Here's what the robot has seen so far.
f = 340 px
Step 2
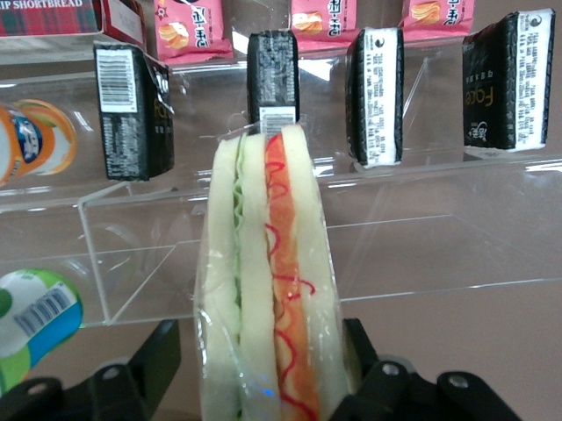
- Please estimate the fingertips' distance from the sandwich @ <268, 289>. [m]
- About 0.032 m.
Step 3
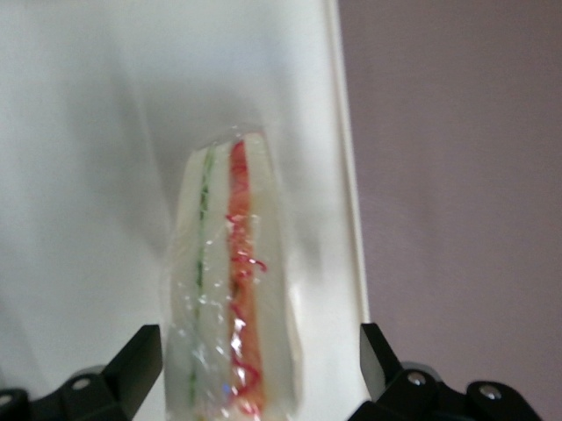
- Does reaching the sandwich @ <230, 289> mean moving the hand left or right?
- Left.
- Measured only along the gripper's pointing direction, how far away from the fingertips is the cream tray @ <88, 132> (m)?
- About 0.058 m.
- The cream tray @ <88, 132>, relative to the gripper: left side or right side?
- Left.
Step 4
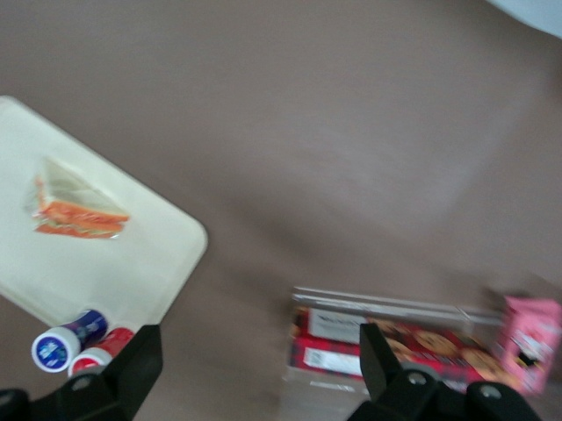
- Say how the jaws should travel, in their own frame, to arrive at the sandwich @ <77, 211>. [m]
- Left 0.254 m, up 0.017 m, forward 0.274 m.
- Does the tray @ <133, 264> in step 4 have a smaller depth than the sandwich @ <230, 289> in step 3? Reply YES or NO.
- NO.
